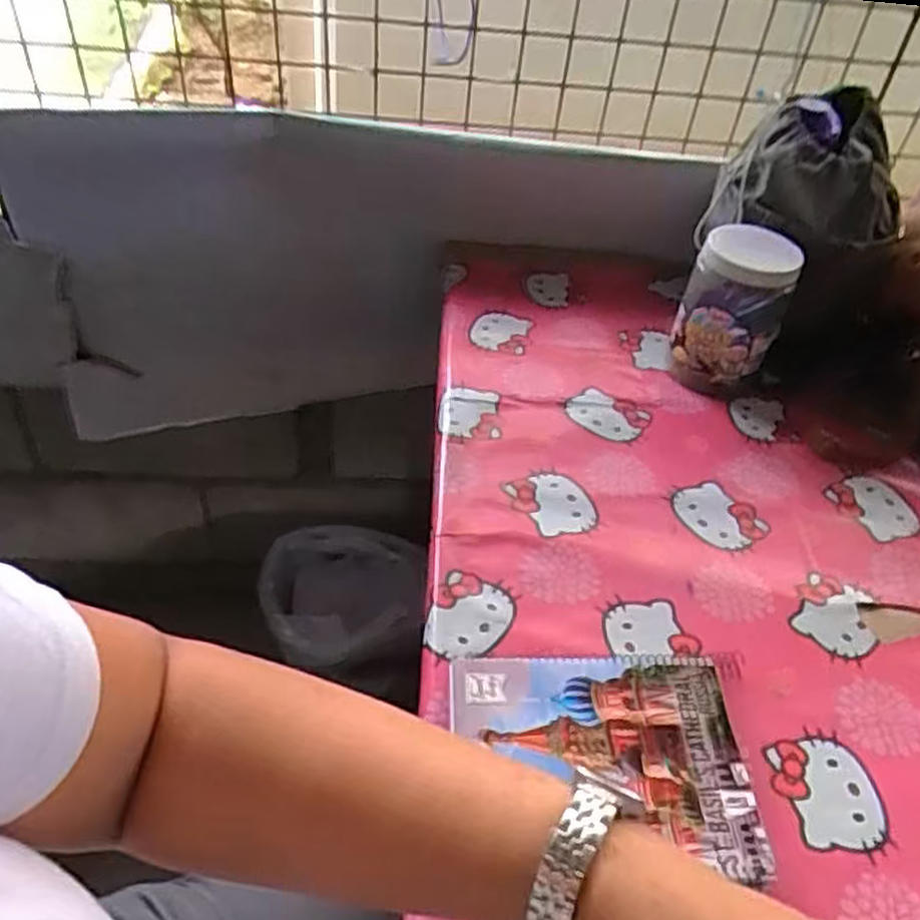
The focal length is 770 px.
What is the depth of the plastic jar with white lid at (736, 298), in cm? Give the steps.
Edge pixels: (762, 227), (701, 391)
True span ≈ 18.9 cm
Apparent span = sqrt((762 - 701)^2 + (391 - 227)^2) = 175 px
Depth = focal length * true span / apparent span = 770 * 18.9 / 175 = 83.2 cm
